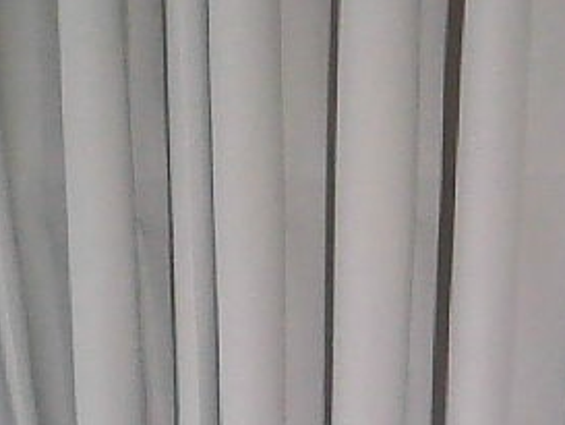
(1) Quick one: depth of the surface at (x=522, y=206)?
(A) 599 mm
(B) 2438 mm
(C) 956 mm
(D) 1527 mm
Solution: (C)
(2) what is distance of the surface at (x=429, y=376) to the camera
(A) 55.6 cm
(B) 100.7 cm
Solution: (B)
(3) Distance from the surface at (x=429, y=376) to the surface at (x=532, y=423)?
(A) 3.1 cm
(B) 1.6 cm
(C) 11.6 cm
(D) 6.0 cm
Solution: (C)
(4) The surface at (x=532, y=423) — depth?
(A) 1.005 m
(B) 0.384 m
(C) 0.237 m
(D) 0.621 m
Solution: (A)
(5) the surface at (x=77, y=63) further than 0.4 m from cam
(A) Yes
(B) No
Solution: (A)
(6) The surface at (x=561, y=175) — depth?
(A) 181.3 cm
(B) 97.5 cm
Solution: (B)
